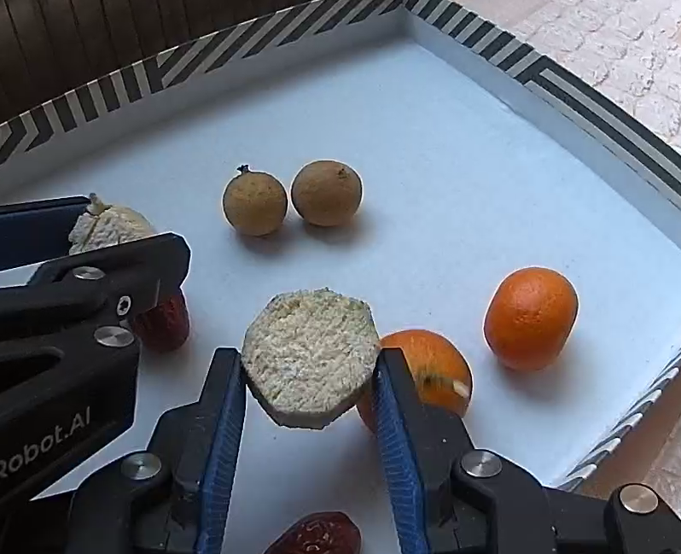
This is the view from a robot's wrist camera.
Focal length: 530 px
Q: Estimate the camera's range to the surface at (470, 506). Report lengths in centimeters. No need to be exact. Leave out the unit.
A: 7
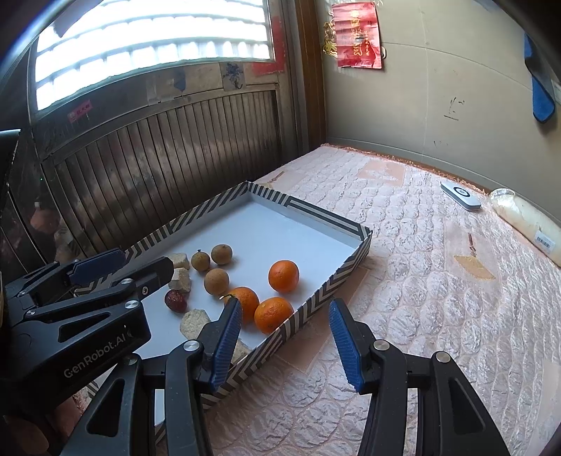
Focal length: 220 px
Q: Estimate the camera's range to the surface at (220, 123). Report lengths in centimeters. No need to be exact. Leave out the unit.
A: 43
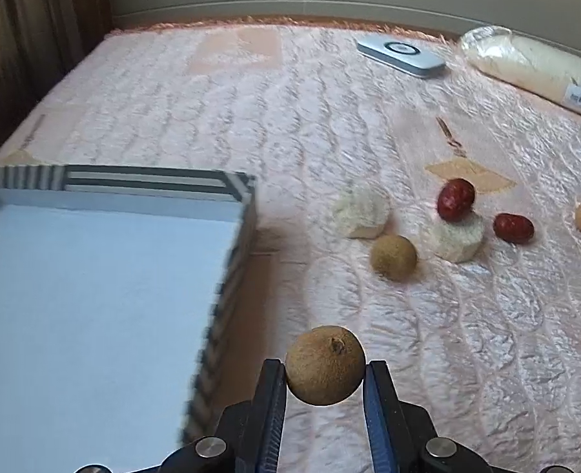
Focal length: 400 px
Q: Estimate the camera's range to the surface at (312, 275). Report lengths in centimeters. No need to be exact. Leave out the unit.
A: 21
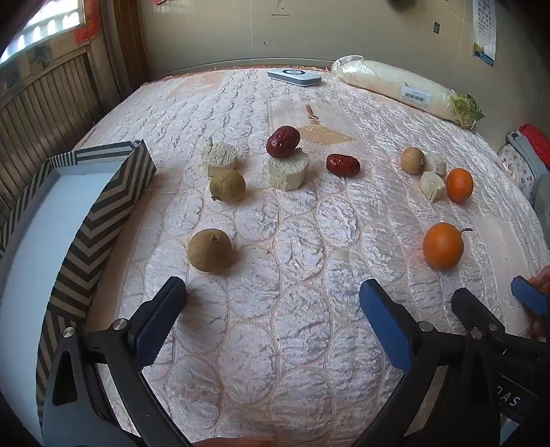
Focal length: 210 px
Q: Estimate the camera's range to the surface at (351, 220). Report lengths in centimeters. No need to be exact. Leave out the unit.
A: 14
